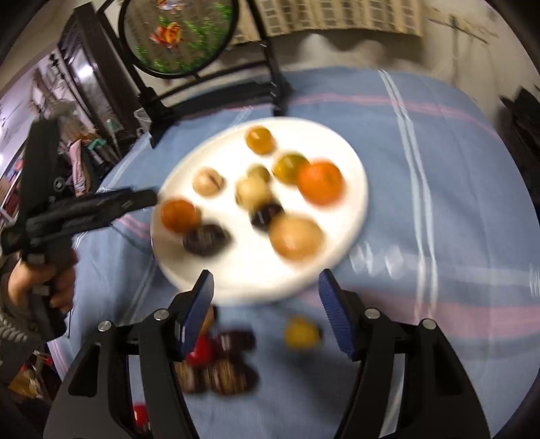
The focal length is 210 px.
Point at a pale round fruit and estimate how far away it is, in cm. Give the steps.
Position in the image: (208, 181)
Edges: (196, 174), (219, 192)
Size in the image = sqrt((219 - 196)^2 + (192 - 174)^2) = 29 px
Real size ≈ 3.8 cm
Distance = focal length * real size / size in the image = 210 * 3.8 / 29 = 27.5 cm
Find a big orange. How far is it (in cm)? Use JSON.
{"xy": [320, 182], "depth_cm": 18.7}
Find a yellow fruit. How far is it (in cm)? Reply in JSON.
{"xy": [301, 333], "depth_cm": 14.0}
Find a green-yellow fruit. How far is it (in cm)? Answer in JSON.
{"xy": [289, 167], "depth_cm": 21.7}
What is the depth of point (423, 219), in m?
0.165
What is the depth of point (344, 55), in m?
0.681
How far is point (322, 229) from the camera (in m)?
0.195
